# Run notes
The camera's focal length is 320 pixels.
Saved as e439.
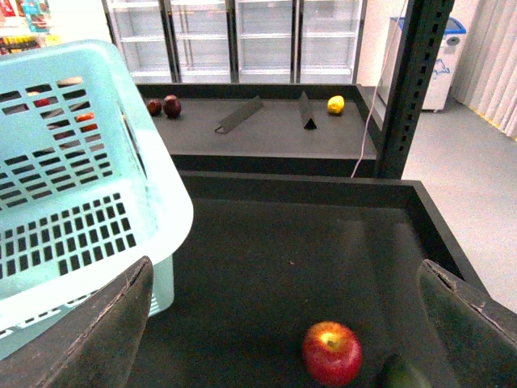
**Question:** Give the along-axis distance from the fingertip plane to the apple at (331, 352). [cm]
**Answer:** ~19.1 cm.

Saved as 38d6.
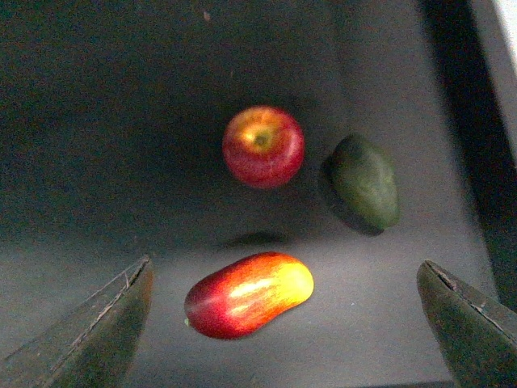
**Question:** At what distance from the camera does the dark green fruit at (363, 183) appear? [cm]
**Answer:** ~30.6 cm.

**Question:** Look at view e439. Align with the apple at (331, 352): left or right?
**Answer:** Right.

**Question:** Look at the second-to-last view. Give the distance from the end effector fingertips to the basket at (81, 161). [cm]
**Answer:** ~40.6 cm.

